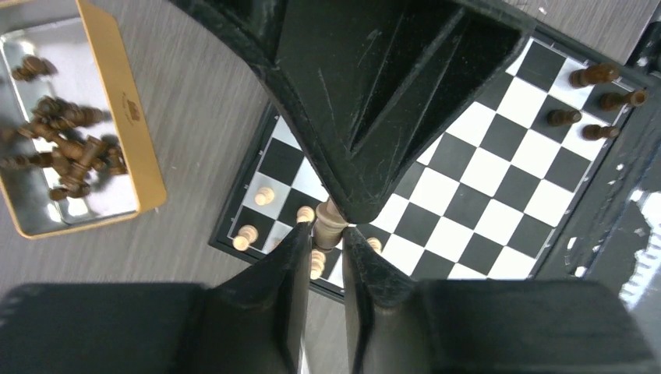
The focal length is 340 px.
L/R offset to the board @ <478, 208> (centimeters; count right as positive): +14.5
L/R offset to the toppled pawn @ <602, 73> (centimeters; use signs: + is right): +23.1
L/R offset to the dozen pale beige wooden chessmen @ <246, 235> (centimeters; count right as positive): -7.2
